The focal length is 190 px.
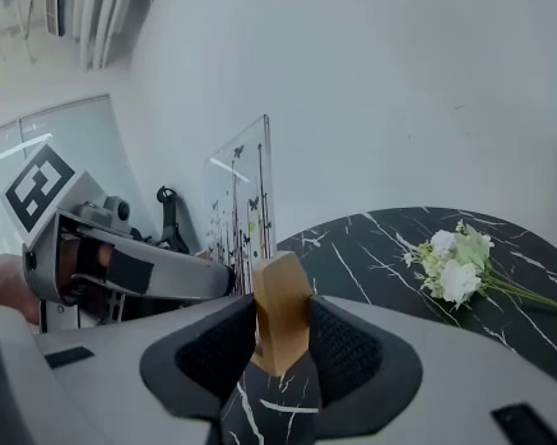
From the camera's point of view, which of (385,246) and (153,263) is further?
(385,246)

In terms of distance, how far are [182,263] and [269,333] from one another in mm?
65

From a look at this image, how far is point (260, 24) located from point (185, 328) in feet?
3.153

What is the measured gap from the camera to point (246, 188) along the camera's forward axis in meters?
0.111

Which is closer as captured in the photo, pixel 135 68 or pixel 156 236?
pixel 135 68

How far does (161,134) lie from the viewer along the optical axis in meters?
1.395

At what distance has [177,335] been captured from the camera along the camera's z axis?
6.6 cm

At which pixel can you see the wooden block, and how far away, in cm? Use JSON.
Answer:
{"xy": [282, 310], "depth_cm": 10.6}

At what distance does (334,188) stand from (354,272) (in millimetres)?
381

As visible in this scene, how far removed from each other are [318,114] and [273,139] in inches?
9.26

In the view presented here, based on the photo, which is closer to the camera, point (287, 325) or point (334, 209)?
point (287, 325)

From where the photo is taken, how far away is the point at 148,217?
206.0cm

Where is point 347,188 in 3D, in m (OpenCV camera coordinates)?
(0.249, -0.122, 0.664)

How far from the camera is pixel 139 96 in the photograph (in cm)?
139.9

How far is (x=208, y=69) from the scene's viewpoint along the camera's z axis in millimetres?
822

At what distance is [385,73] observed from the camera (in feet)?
1.367

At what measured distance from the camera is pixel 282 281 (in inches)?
4.19

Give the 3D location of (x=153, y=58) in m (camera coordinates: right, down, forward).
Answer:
(-1.019, -1.283, 1.066)
